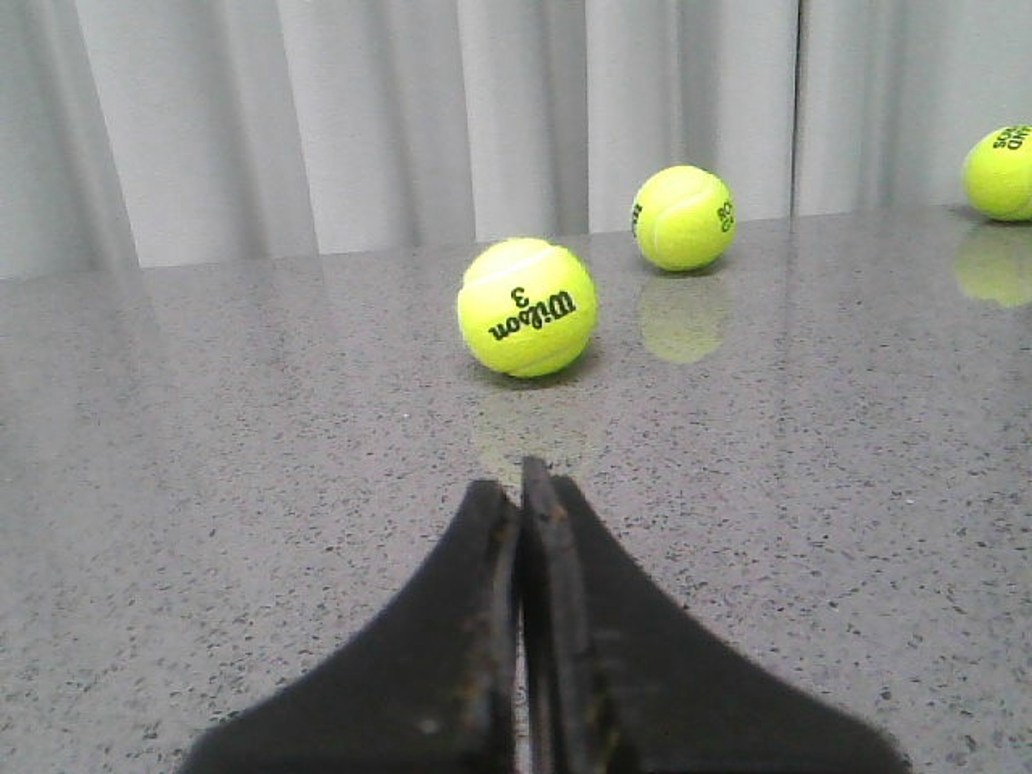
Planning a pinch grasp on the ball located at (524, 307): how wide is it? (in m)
~0.069 metres.

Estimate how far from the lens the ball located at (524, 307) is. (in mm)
~372 millimetres.

